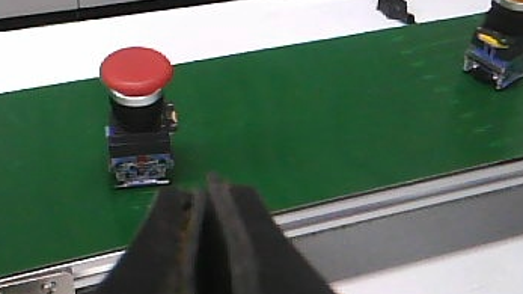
(1) Find the true width of the red button at (133, 70). Use centimeters. Number only.
Solution: 3.7
(2) Estimate how far from the lens the red button at (133, 70) is. Use centimeters. Number only.
Solution: 37.5
